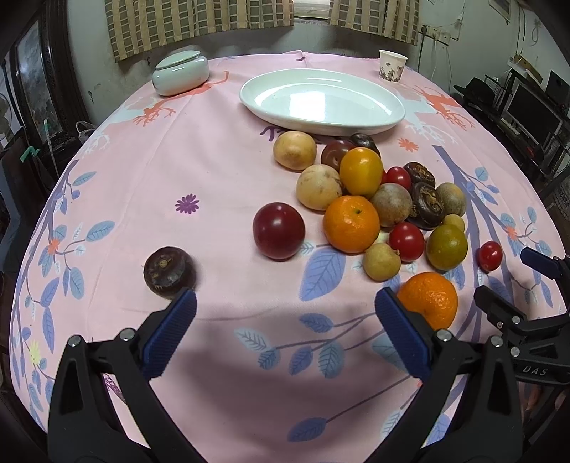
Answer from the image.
Compare point [116, 280] with point [262, 48]: which one is closer to the camera?
Point [116, 280].

How much further from the lens than point [392, 325] is point [385, 355]? (in mm) A rough figure will do.
~34 mm.

Would you say point [338, 370] or point [126, 94] is farther from the camera?
Point [126, 94].

How far does point [314, 185] lie from the point of view of this shot? (in mm) A rough figure will do.
~175 mm.

Distance, point [126, 94] to point [392, 325]? (in mm) A rough figure will do.
~1489 mm.

